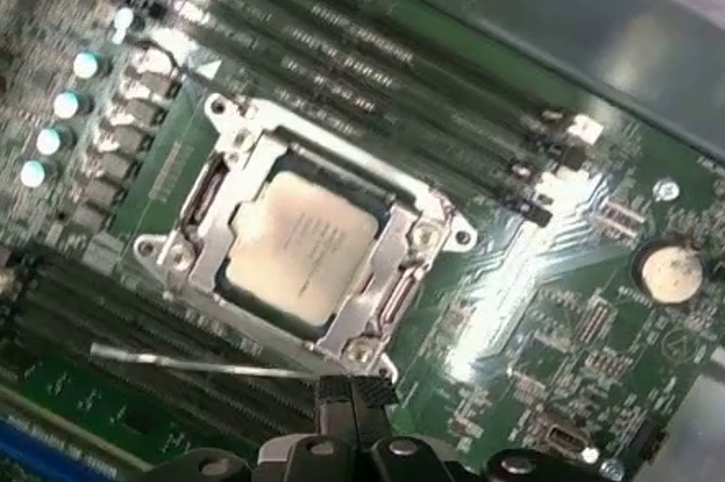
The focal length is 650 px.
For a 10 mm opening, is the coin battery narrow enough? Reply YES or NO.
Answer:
NO
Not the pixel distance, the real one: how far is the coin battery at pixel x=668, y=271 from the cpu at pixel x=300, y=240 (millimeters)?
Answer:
123 mm
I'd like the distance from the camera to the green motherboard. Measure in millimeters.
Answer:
226 mm
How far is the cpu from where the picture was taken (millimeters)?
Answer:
218 mm
